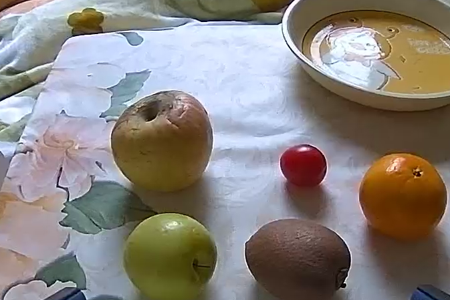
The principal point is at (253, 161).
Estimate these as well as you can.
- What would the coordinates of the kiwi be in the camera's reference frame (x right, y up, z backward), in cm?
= (2.9, -4.5, -26.9)
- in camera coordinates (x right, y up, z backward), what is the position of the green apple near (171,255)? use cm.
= (-4.2, -4.2, -27.0)
